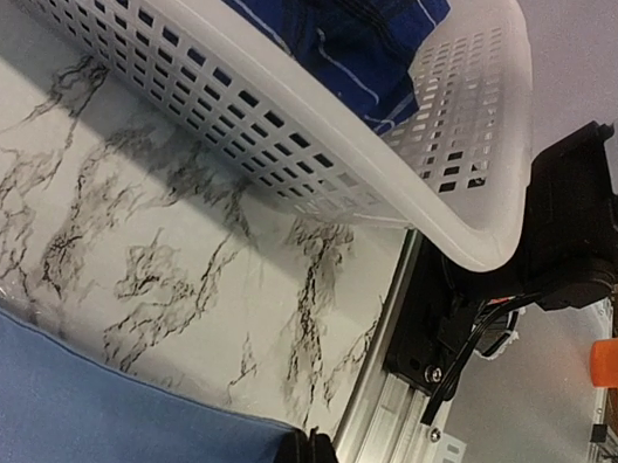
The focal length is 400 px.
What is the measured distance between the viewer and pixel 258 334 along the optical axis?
0.599 ft

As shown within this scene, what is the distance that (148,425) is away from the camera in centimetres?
13.0

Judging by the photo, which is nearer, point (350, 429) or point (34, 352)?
point (34, 352)

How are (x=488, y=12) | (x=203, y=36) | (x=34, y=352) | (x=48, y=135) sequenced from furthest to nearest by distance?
(x=488, y=12) → (x=48, y=135) → (x=34, y=352) → (x=203, y=36)

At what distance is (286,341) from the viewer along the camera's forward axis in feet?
0.624

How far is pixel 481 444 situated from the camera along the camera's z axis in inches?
10.57

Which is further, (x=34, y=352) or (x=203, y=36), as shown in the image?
(x=34, y=352)

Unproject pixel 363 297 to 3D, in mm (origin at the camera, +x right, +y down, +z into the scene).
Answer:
(31, 38, 225)

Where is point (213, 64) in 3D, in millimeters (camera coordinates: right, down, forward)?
(-28, -50, 108)

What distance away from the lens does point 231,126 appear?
0.467 ft

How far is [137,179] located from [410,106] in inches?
5.68

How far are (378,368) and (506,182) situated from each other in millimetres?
131

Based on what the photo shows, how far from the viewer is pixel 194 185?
7.14 inches

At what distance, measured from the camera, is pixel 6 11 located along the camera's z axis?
13.8 cm

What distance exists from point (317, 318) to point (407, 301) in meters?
0.069

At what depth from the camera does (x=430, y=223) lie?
4.18 inches

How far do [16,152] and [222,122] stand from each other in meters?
0.093

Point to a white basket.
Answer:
[273, 110]
